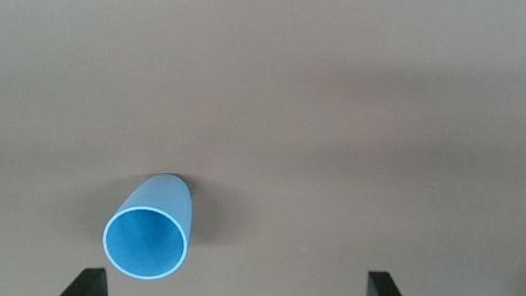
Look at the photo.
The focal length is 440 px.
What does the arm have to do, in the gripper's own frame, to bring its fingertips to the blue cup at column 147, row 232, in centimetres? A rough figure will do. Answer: 12 cm to the left / 10 cm down / 31 cm forward
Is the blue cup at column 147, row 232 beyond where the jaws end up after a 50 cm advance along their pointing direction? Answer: no
